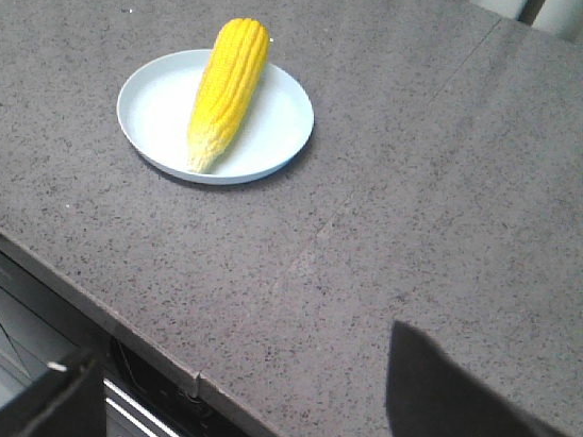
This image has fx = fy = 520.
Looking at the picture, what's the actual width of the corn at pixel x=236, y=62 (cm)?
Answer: about 4.8 centimetres
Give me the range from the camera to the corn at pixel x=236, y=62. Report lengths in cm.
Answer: about 47.9 centimetres
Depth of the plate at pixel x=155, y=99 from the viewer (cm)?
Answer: about 51.5 centimetres
